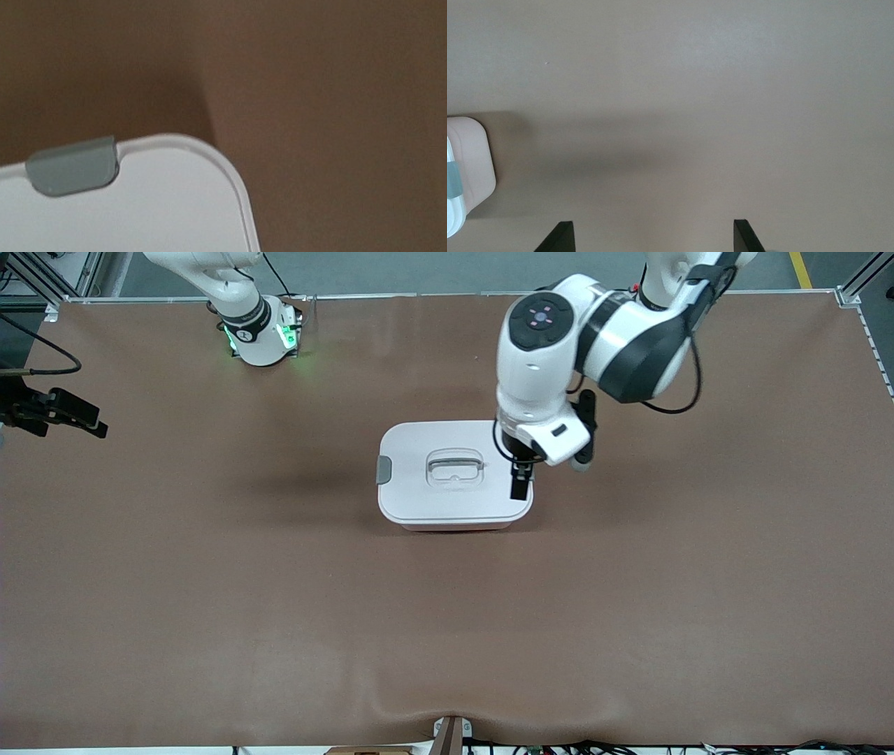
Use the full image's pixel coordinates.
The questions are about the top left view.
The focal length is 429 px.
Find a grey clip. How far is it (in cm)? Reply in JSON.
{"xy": [73, 166], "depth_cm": 30.1}
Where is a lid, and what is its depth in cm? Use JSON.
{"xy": [161, 204], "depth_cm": 30.8}
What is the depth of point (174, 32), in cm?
45.4
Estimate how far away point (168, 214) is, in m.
0.309
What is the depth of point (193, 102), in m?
0.459
